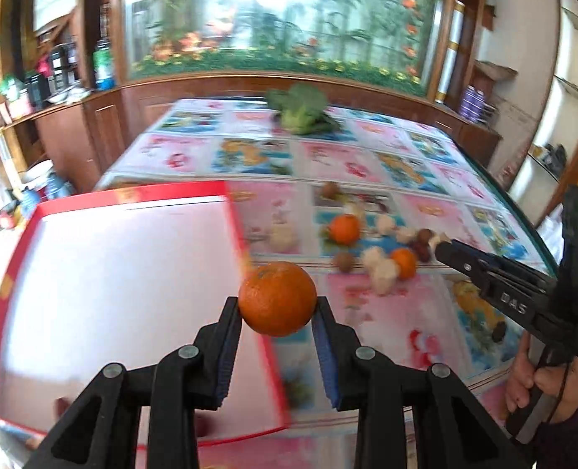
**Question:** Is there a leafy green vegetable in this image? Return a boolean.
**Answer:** true

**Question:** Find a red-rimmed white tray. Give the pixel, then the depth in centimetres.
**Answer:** (x=111, y=299), 17.6 centimeters

